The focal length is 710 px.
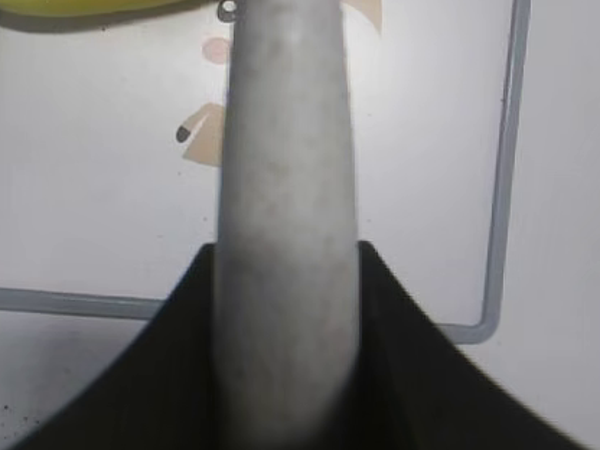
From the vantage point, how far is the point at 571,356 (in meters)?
0.311

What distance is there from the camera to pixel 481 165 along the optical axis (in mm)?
298

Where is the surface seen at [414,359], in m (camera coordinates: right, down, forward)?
(0.013, 0.016, 0.085)

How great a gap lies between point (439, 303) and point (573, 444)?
23.2cm

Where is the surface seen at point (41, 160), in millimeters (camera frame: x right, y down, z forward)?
(-99, -25, 270)

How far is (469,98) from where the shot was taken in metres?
0.296

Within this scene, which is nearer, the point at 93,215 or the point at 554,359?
the point at 93,215

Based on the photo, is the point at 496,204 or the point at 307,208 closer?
the point at 307,208

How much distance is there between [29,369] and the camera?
0.280m

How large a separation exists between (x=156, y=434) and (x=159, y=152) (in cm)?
21.6

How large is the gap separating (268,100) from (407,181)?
20.5 centimetres

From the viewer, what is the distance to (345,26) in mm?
286

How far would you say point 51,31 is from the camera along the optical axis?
26.8 cm

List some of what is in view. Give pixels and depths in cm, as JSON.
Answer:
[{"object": "grey handle", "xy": [281, 127], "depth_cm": 9.3}]

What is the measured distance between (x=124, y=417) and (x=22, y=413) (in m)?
0.231

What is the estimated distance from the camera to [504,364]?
308 mm

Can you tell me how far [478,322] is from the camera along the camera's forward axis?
30.2 centimetres
